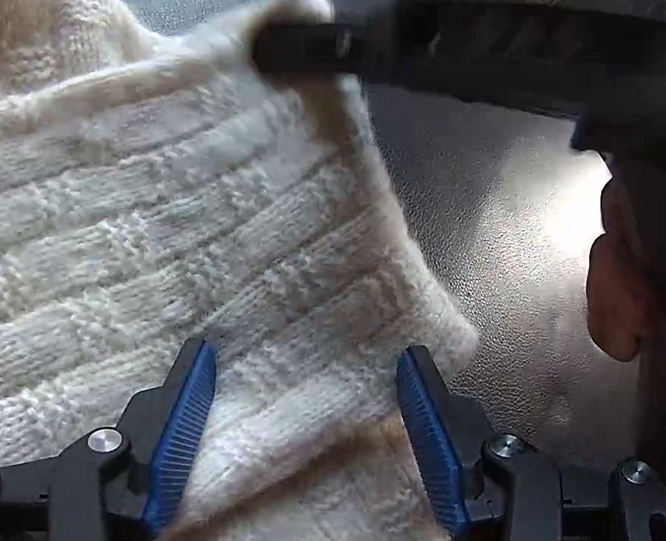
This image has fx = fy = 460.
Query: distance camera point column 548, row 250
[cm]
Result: ~26.8 cm
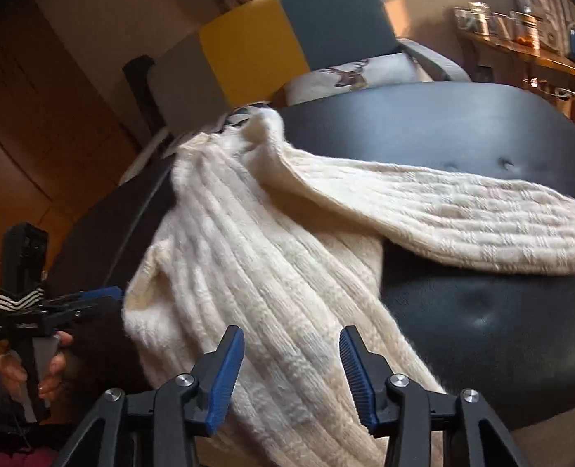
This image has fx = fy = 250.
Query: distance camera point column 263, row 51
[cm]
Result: ~79.7 cm
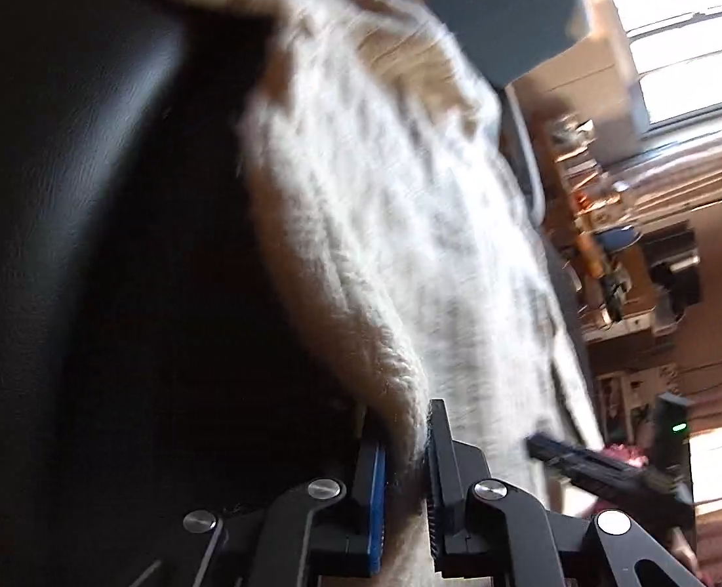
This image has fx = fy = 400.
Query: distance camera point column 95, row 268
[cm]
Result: ~11.9 cm
